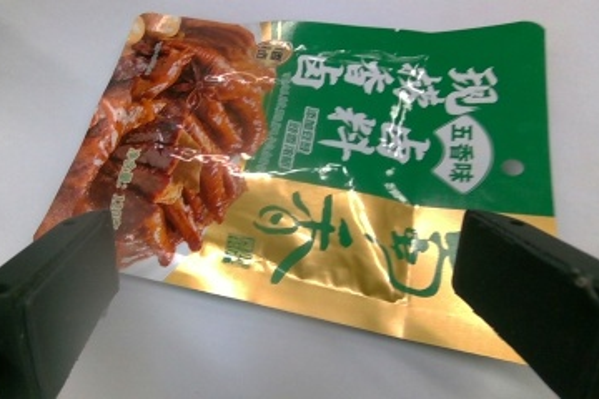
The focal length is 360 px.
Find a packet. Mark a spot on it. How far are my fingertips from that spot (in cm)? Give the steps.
Where the fingertips would meet: at (279, 220), depth ~ 11.2 cm
Packet: at (297, 147), depth ~ 17.7 cm
Forward = object depth - fingertip depth = 17.7 - 11.2 = 6.5 cm
Right of the fingertips ~ 1.4 cm
Down from the fingertips ~ -3.2 cm
Straight-line distance = sqrt(forward**2 + right**2 + down**2) = sqrt(6.5**2 + 1.4**2 + (-3.2)**2) = 7.4 cm
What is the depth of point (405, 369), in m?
0.144
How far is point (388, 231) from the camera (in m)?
0.160
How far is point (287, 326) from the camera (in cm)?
15.5
